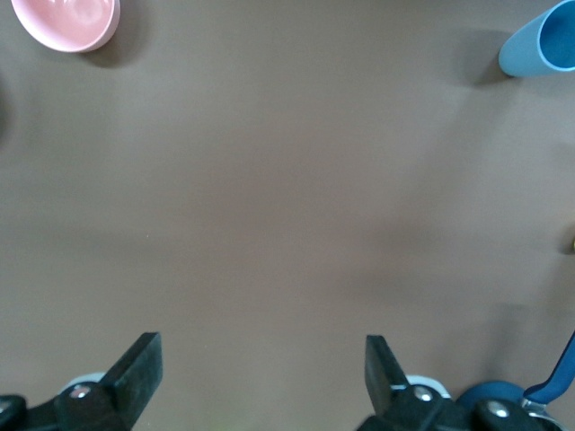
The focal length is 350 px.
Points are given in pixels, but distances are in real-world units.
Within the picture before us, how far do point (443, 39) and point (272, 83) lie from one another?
0.256 meters

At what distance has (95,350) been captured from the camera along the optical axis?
2.039ft

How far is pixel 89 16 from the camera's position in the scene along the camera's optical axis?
49.5cm

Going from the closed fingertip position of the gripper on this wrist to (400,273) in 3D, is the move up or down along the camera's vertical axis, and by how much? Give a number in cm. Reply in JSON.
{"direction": "down", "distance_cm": 3.4}

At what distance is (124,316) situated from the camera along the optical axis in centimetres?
60.5

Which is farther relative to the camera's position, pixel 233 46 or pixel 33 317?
pixel 33 317

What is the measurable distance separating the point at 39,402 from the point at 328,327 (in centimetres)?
56.1

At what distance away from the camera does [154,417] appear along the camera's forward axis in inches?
25.56

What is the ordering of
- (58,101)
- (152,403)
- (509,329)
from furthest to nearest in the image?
(152,403)
(509,329)
(58,101)

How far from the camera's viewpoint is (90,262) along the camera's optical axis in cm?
58.5

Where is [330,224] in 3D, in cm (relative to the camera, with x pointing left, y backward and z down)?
(-6.5, -56.1, 1.1)

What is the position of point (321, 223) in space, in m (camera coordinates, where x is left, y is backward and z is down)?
(-0.050, -0.561, 0.010)

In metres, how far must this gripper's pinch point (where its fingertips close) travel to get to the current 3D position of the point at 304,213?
0.401

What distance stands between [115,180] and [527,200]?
657mm

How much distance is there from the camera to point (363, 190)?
21.58 inches

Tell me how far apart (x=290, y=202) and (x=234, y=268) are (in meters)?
0.146

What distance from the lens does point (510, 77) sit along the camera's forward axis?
0.508 meters

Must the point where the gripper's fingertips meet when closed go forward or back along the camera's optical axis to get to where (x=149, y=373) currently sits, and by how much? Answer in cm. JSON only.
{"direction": "back", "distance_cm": 2.7}

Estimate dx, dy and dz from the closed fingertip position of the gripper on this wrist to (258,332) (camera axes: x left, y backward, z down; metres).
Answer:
(0.044, -0.442, 0.142)

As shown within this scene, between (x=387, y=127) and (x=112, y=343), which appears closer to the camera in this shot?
(x=387, y=127)

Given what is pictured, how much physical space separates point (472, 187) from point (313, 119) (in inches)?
10.69

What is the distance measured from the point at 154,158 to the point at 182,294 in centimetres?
23.1

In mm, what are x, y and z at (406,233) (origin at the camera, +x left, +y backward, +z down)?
(-189, -562, 26)

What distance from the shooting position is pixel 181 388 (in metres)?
0.634

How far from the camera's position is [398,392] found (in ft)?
0.361

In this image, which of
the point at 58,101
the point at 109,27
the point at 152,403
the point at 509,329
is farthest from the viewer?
the point at 152,403
